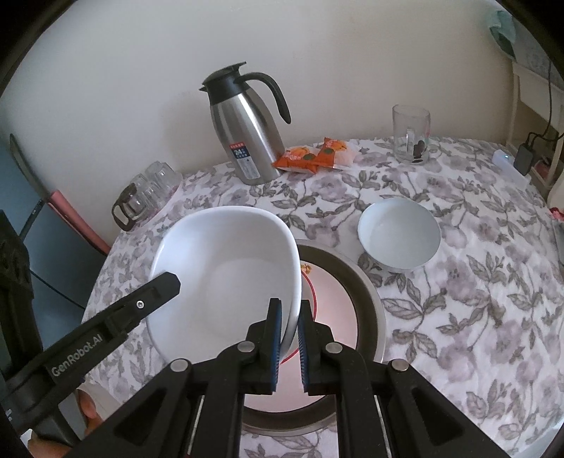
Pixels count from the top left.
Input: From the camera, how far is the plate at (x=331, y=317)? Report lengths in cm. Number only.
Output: 21.4
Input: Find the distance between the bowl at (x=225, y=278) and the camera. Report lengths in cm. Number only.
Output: 16.8
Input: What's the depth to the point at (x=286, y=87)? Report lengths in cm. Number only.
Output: 42.9
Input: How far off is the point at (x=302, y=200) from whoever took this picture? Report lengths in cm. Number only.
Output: 40.6
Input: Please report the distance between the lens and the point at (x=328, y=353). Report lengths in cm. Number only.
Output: 7.6
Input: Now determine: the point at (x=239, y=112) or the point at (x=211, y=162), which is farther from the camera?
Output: point at (x=211, y=162)
